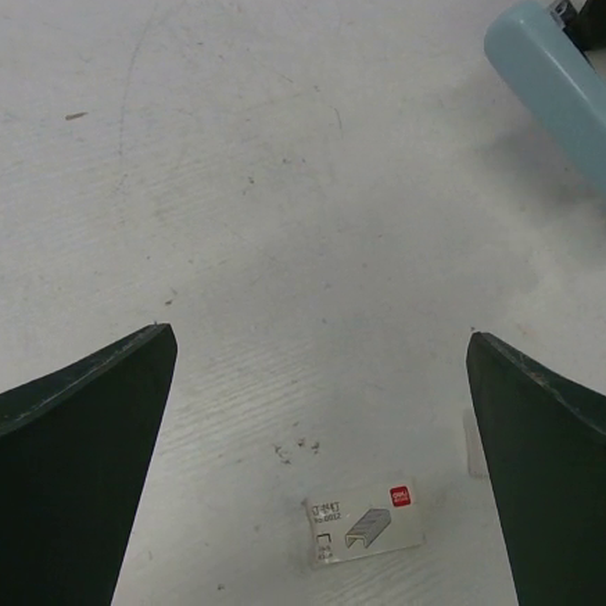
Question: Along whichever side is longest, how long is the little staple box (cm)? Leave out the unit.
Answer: 4.9

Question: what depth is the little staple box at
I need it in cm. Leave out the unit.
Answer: 24.5

